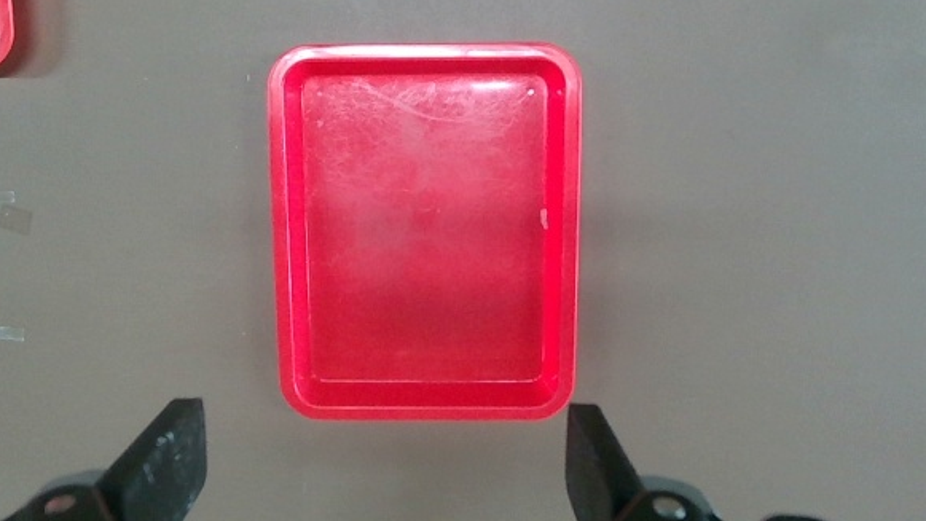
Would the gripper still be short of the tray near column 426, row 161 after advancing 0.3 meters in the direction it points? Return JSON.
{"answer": true}
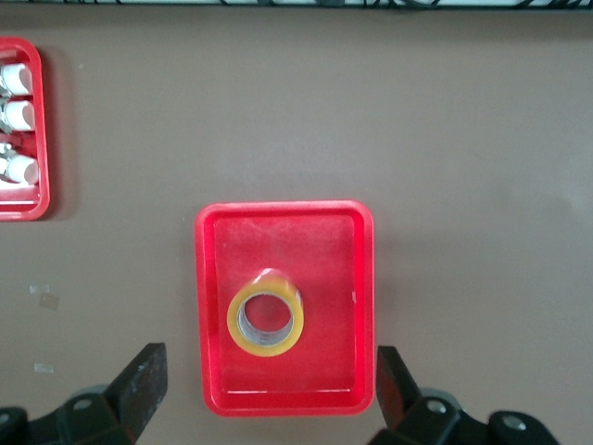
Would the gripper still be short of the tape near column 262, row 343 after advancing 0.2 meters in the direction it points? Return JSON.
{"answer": true}
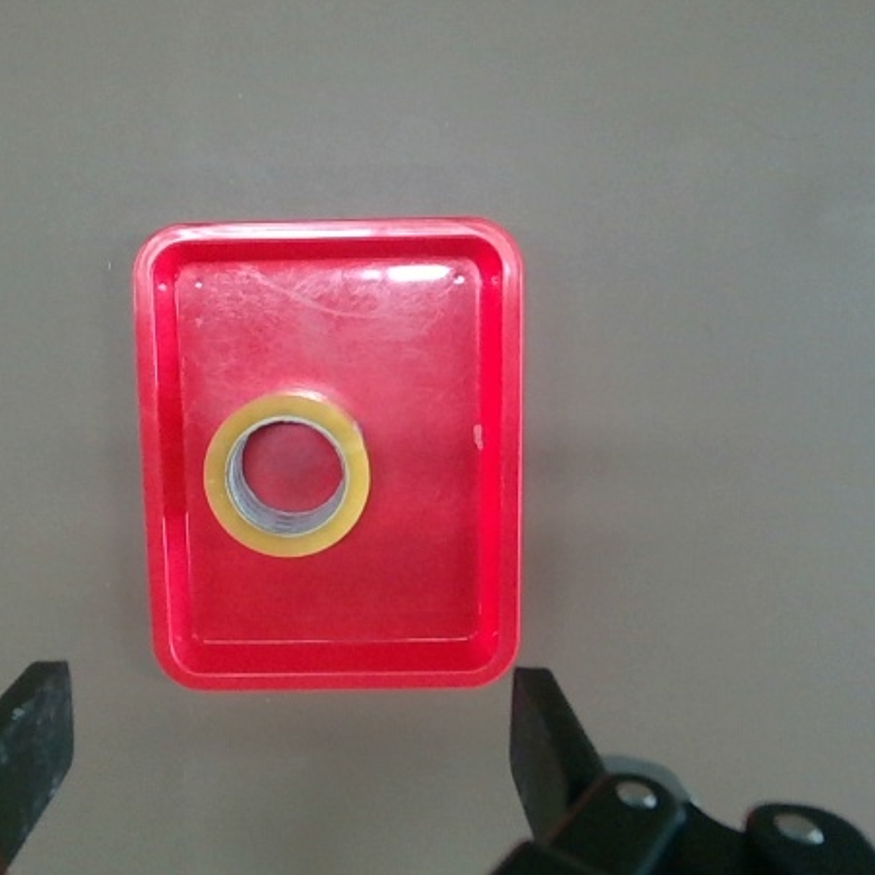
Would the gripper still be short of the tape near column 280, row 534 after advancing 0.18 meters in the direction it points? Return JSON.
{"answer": true}
